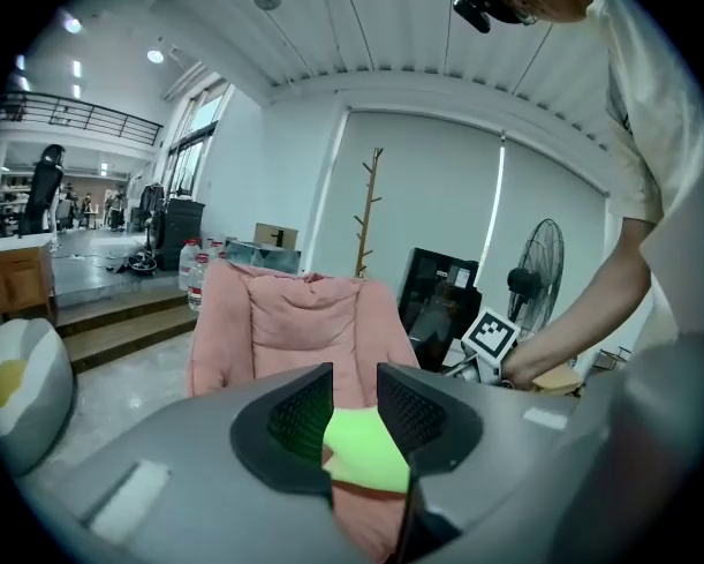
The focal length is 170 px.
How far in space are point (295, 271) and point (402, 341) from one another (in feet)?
4.531

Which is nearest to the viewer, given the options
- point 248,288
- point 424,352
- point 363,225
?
point 248,288

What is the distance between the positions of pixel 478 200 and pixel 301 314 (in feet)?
6.039

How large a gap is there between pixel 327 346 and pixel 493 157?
221.7 cm

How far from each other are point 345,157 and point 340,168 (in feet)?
0.466

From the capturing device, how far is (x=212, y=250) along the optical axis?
150.8 centimetres

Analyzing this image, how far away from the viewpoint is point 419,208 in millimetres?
1517

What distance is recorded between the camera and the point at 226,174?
1863mm

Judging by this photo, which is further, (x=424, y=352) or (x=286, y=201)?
(x=286, y=201)

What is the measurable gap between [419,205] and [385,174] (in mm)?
466

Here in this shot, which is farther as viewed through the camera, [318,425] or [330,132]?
[330,132]

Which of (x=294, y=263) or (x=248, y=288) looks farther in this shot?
(x=294, y=263)

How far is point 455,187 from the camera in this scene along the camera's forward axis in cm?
139.4

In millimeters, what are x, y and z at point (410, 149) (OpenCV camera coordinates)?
(586, -1330, 1438)

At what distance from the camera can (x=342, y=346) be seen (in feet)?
1.911

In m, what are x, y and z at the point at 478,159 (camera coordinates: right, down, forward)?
(1.256, -1.216, 1.276)

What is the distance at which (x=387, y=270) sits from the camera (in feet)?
5.550

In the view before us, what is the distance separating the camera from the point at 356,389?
0.529m

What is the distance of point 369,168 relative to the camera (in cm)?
108.7

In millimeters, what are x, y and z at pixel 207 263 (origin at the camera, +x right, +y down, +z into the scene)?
(-1313, -168, 1316)

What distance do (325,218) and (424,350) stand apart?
154.5 centimetres

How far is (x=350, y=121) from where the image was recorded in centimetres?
155.0

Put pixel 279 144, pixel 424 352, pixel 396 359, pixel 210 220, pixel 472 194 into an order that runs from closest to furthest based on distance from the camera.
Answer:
pixel 396 359
pixel 424 352
pixel 472 194
pixel 279 144
pixel 210 220
